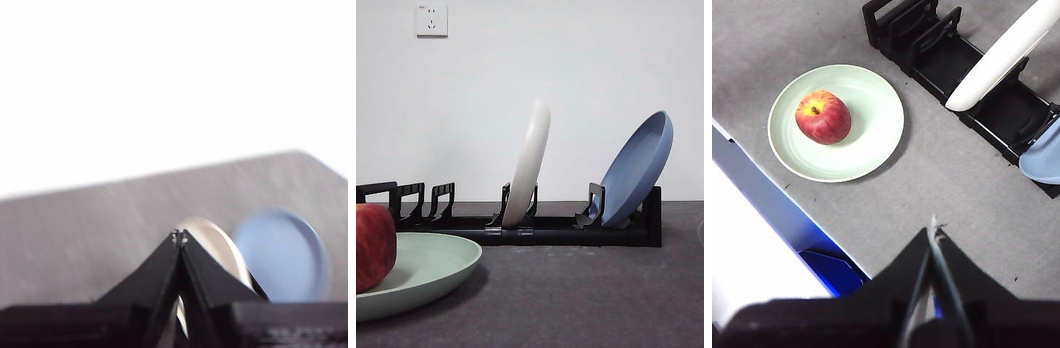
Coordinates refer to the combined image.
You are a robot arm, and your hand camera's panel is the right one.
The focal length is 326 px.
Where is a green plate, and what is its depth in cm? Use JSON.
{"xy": [869, 123], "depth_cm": 51.5}
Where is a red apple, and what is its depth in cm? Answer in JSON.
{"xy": [824, 117], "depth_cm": 44.3}
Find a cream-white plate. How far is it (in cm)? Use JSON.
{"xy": [1006, 51], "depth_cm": 34.8}
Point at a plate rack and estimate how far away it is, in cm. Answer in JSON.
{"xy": [941, 61], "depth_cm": 55.6}
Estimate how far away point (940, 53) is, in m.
0.562
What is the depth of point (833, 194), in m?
0.475
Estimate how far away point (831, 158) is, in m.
0.491
